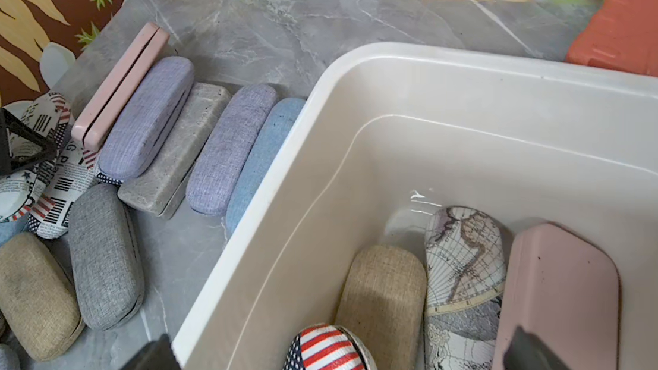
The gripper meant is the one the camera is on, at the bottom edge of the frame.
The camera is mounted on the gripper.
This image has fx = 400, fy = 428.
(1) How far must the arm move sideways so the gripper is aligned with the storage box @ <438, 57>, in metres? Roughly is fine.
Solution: 0.07 metres to the right
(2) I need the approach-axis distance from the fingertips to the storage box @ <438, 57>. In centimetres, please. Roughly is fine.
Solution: 17 centimetres
